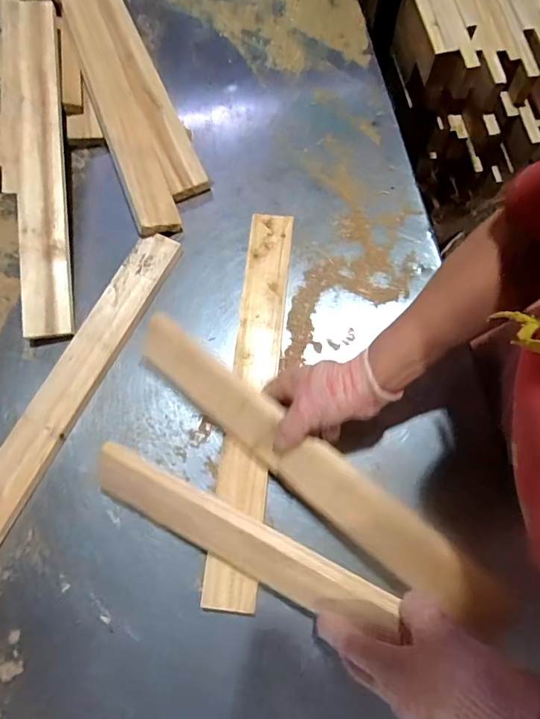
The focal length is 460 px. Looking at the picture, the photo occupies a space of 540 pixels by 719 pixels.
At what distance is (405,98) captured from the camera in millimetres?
765

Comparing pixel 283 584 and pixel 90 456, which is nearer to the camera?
pixel 283 584

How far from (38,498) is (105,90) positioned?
607 millimetres

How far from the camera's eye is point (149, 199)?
0.66 m

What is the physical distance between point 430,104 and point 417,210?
0.23 metres

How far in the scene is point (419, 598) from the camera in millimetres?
431

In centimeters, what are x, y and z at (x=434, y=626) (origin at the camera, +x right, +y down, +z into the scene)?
(13.8, 21.8, 39.9)

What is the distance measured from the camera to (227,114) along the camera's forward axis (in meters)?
0.74

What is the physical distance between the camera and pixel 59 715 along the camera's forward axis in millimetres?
530

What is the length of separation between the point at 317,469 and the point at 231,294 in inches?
11.06

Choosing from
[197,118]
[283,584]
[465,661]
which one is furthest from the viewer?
[197,118]

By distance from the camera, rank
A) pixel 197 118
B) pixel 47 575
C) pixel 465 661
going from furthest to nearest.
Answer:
pixel 197 118
pixel 47 575
pixel 465 661

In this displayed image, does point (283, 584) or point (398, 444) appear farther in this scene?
point (398, 444)

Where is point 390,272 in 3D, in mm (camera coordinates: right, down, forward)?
(173, -129, 642)

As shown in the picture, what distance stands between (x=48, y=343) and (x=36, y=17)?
0.50 meters

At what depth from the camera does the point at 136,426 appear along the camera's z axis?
0.60 meters

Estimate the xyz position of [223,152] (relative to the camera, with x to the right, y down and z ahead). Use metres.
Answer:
(-0.074, -0.338, 0.713)

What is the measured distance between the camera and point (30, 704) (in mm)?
532

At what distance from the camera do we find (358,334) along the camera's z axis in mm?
613

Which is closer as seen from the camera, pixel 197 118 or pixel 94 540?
pixel 94 540

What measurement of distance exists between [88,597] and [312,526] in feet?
0.88

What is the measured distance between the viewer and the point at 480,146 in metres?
0.77

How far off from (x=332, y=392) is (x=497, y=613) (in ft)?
0.88
